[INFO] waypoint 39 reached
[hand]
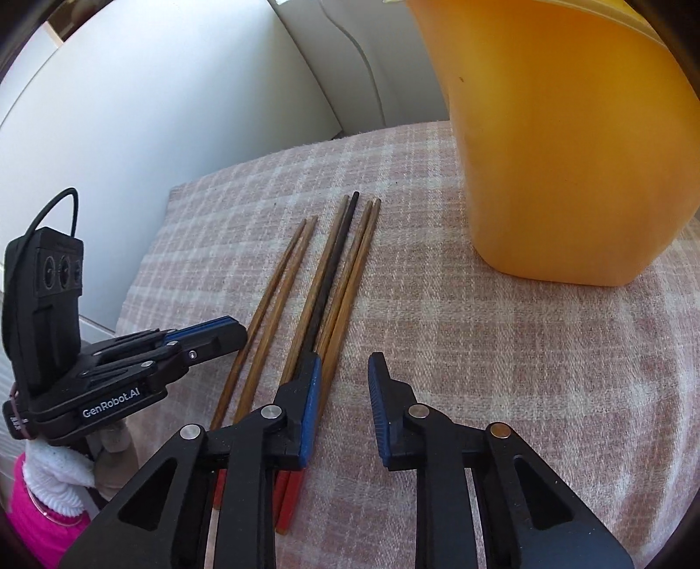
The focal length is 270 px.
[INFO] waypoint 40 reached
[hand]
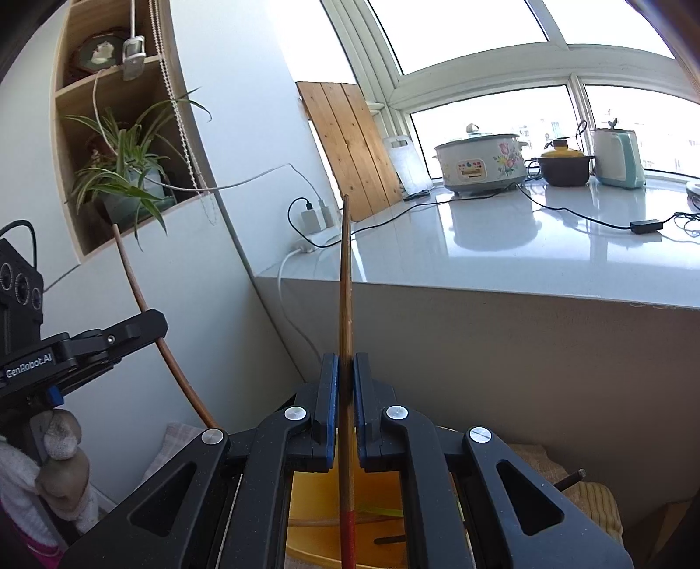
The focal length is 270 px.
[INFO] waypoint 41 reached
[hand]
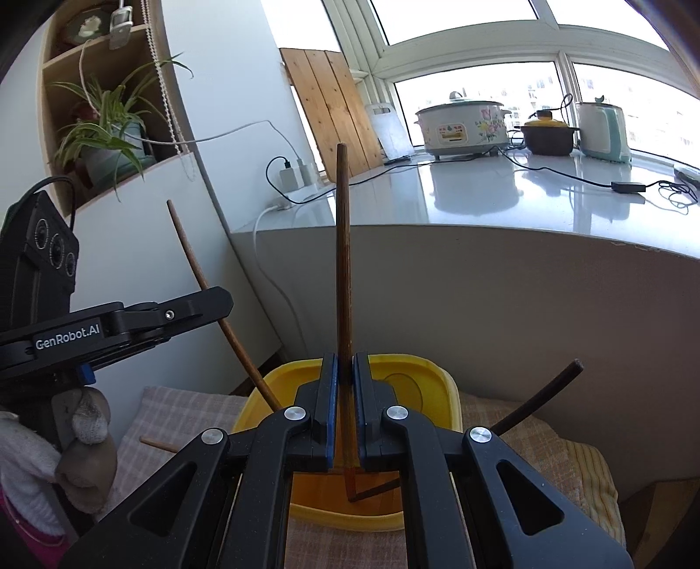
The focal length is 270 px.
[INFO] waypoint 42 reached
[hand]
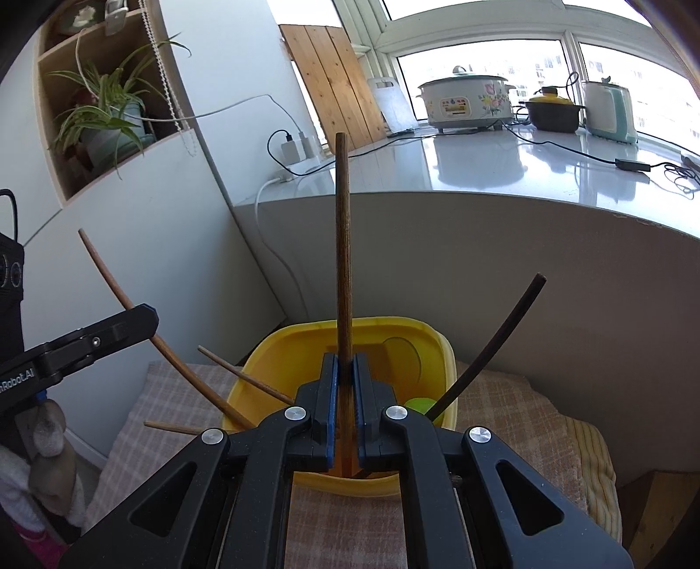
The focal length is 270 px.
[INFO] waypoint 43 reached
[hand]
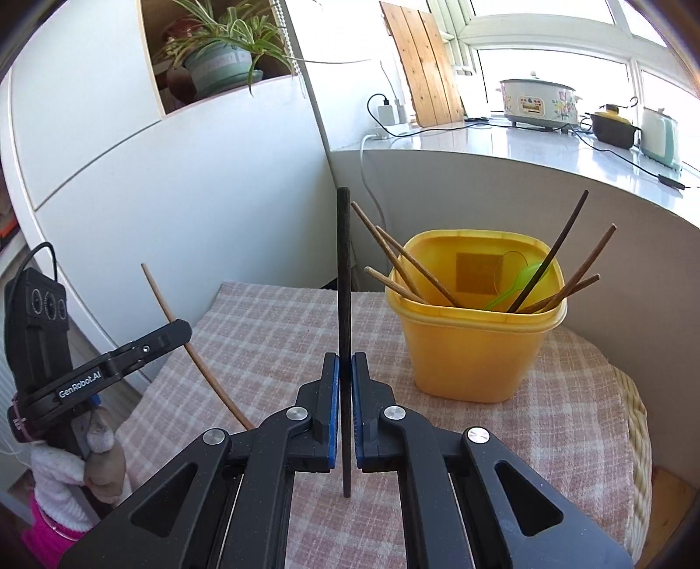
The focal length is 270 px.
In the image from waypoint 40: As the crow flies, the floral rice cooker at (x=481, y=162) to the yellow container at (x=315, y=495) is 69.2 centimeters.
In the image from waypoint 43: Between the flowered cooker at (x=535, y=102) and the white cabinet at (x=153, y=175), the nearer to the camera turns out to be the white cabinet.
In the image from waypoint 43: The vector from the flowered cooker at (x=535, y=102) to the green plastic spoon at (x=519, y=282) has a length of 63.4 centimeters.
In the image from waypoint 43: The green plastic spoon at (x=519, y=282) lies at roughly 21.2 centimeters from the camera.
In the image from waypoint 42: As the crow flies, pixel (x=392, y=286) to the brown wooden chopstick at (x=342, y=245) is 23.6 centimeters.
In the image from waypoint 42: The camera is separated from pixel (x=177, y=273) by 45.5 centimeters.
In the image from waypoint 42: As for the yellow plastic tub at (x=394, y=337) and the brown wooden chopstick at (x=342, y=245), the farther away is the yellow plastic tub.
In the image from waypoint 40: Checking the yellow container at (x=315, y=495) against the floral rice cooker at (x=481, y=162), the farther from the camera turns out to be the floral rice cooker.
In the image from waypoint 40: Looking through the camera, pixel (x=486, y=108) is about 65.7 centimeters away.
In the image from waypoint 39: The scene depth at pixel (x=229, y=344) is 15.2 centimeters.
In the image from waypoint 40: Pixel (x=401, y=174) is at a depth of 84.6 centimeters.
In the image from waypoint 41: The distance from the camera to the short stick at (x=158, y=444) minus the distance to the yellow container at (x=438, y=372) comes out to 14.0 centimeters.
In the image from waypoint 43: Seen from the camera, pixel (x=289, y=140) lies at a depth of 48.8 centimeters.
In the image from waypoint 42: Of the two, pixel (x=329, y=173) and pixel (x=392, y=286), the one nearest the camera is pixel (x=392, y=286).
